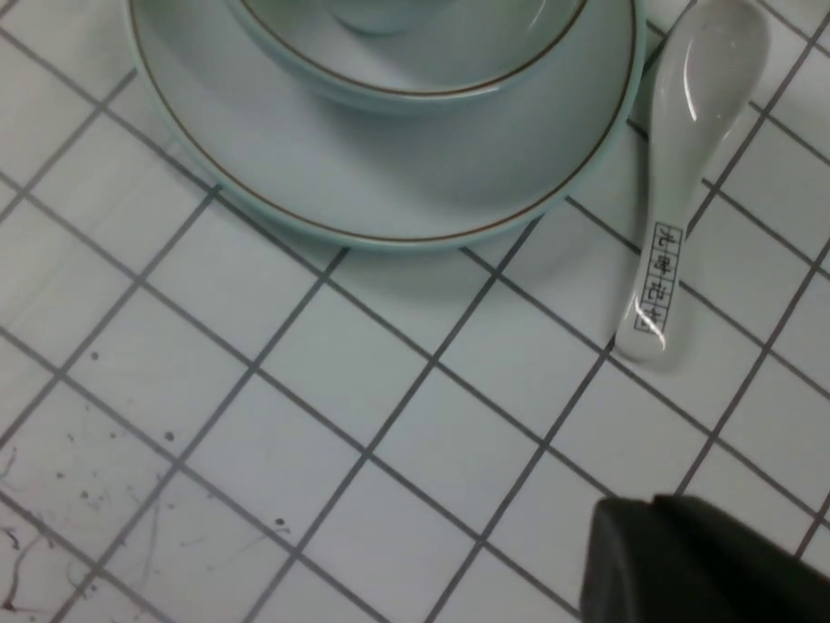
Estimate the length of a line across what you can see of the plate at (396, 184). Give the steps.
True size ≈ 15.2 cm
Edge pixels: (170, 125), (622, 125)
Apparent size = 622 − 170 = 452 px
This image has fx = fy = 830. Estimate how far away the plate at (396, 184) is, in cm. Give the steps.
Distance = focal length × true size / apparent size = 830 × 15.2 / 452 = 27.9 cm
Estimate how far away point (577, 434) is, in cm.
28.8
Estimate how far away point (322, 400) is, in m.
0.278
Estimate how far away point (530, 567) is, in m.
0.278
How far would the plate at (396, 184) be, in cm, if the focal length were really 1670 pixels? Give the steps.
Distance = focal length × true size / apparent size = 1670 × 15.2 / 452 = 56.2 cm
